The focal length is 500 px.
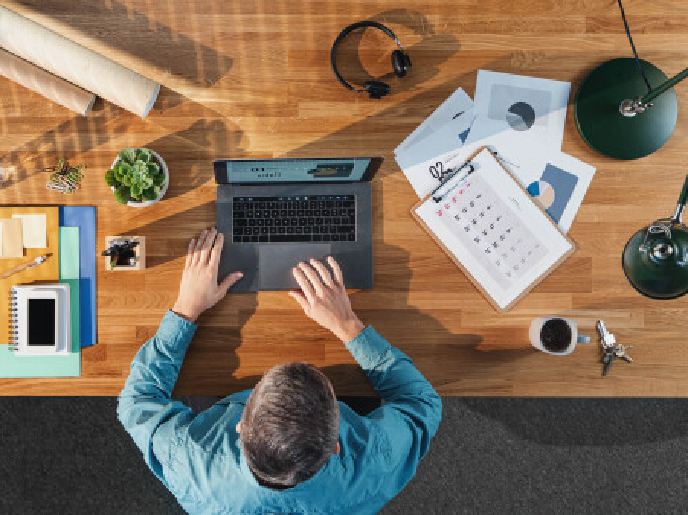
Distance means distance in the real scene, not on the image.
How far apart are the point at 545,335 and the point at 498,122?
600 mm

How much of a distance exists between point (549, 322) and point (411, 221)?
0.47 metres

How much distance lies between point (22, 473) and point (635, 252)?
2331 mm

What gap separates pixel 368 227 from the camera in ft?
4.48

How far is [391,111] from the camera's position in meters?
1.38

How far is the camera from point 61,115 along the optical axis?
1.31 meters

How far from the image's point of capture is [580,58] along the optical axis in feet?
4.63

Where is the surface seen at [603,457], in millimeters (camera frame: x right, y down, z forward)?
(1069, 833, 2149)

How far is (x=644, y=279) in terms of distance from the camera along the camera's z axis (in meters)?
1.14

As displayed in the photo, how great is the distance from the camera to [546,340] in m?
1.41

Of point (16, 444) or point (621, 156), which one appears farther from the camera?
point (16, 444)

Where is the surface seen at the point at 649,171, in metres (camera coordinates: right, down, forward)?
(0.83, -0.23, 1.42)

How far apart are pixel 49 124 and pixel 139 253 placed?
443 millimetres

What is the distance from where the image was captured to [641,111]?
135 cm

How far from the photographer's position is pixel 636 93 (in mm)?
1357

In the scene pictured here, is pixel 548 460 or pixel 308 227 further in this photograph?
pixel 548 460

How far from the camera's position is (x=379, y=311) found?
4.54 feet

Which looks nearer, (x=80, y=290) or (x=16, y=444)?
(x=80, y=290)

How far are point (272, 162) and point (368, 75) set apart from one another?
0.39 meters

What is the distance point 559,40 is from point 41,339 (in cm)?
162

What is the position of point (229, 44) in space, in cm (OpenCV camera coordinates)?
(-32, -59, 135)
